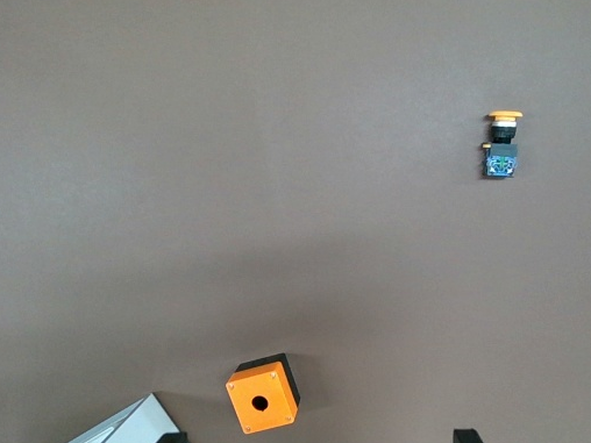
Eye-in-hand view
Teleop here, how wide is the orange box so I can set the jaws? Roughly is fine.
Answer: Approximately 9 centimetres.
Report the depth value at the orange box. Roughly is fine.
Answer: Approximately 59 centimetres.
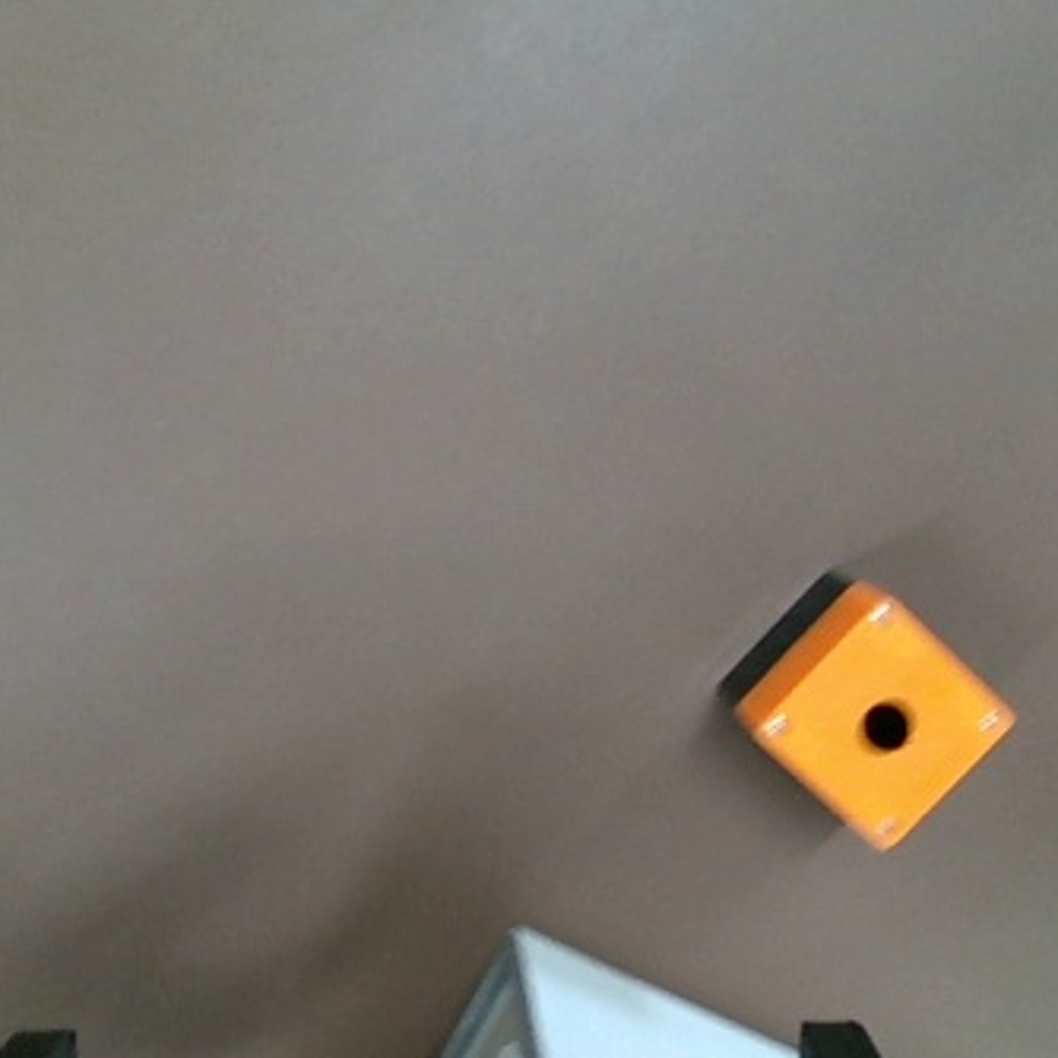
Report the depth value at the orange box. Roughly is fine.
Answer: Approximately 48 centimetres.
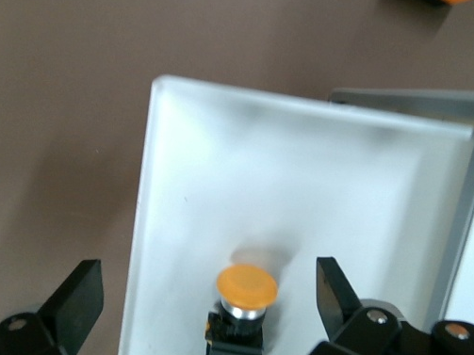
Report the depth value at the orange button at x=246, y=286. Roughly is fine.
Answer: Approximately 22 centimetres.
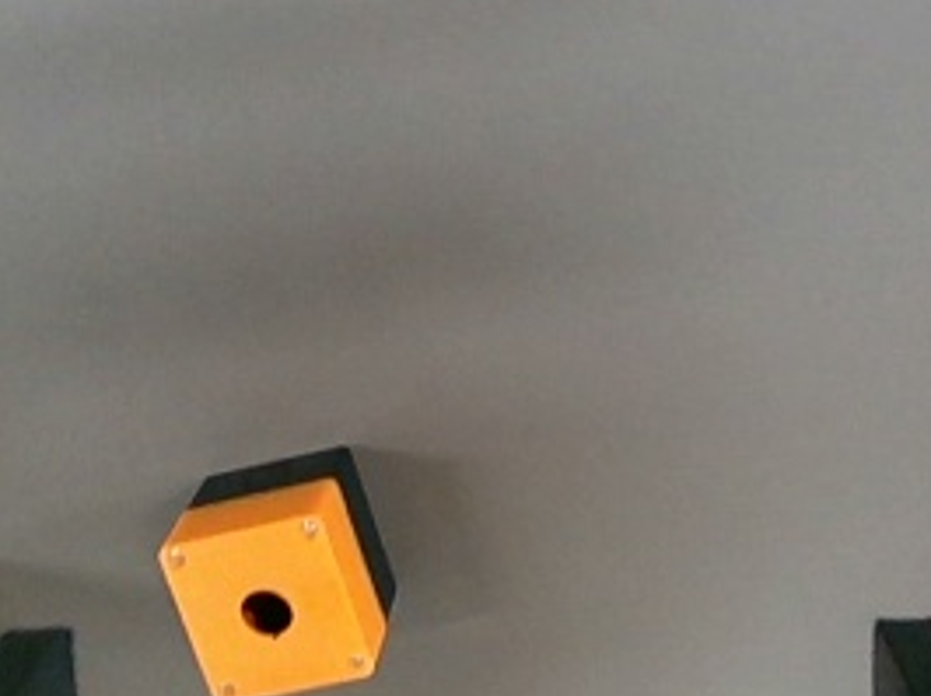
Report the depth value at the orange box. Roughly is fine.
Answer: Approximately 56 centimetres.
